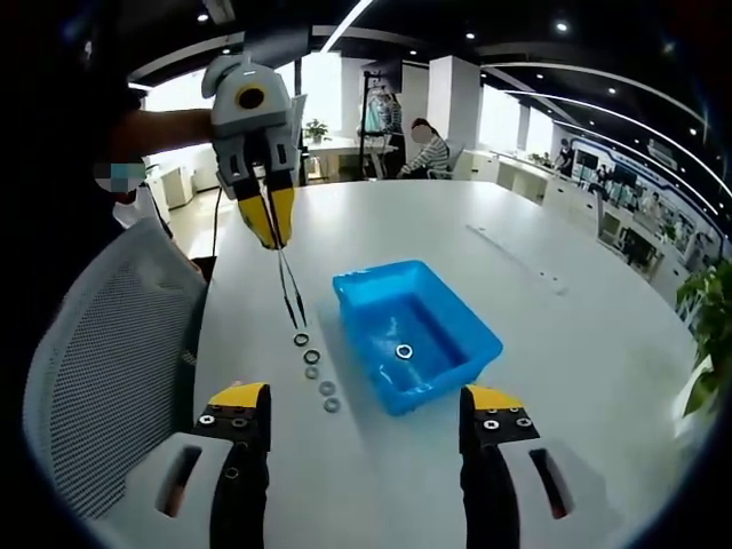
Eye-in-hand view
[INFO] distance camera to point <373, 207>: 629 mm
[INFO] distance camera to point <342, 439>: 176 mm
[INFO] distance camera to point <267, 93>: 149 mm
[INFO] distance camera to point <174, 270>: 276 mm
[INFO] distance camera to point <207, 166>: 3356 mm
[INFO] distance camera to point <347, 189>: 775 mm
[INFO] point <524, 177> distance from lens: 2591 mm
